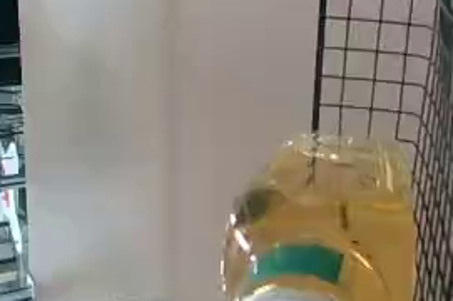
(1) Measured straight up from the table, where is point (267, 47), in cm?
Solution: approx. 0.0 cm
